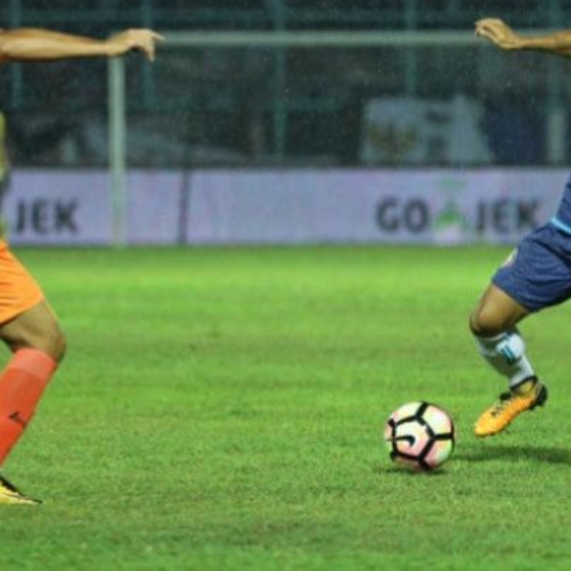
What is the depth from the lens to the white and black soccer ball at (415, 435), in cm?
1857.8
